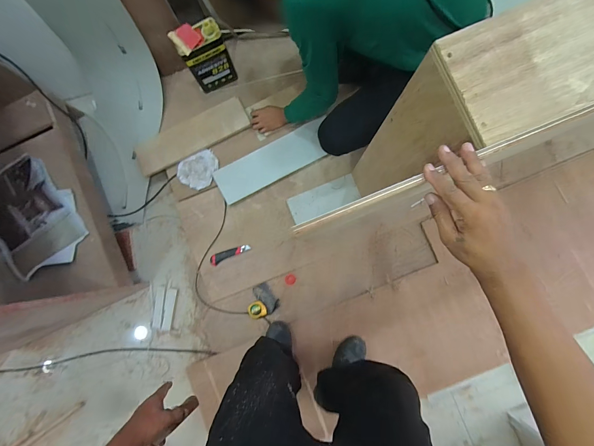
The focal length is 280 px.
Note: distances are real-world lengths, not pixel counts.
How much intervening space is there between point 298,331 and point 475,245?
0.916 m

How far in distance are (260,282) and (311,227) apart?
829mm

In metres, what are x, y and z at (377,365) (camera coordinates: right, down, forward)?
(0.205, 0.366, 0.722)

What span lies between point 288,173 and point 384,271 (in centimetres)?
56.8

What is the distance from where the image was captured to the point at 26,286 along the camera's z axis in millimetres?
992

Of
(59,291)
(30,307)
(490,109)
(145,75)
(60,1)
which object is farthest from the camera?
(145,75)

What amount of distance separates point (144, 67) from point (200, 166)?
0.460 meters

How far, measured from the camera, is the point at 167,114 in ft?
4.046

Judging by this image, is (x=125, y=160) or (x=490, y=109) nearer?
(x=490, y=109)

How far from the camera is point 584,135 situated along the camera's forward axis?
1125mm

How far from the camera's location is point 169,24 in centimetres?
105.0

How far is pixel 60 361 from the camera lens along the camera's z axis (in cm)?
122.9

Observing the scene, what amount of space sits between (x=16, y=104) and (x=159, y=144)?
2.091 feet

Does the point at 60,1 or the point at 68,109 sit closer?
the point at 60,1

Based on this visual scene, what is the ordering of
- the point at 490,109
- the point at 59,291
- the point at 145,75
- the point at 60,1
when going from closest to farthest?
the point at 490,109
the point at 60,1
the point at 59,291
the point at 145,75

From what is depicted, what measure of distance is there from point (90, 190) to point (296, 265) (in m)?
0.853

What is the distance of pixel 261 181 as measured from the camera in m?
1.167

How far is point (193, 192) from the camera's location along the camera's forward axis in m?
1.190

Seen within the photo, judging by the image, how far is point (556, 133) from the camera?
1129 millimetres

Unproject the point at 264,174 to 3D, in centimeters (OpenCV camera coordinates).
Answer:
(-13.7, -20.2, 116.7)

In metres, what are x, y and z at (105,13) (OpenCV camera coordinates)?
(-0.661, -0.721, 0.967)

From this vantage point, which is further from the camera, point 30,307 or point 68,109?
point 68,109

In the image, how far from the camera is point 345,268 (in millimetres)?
1119
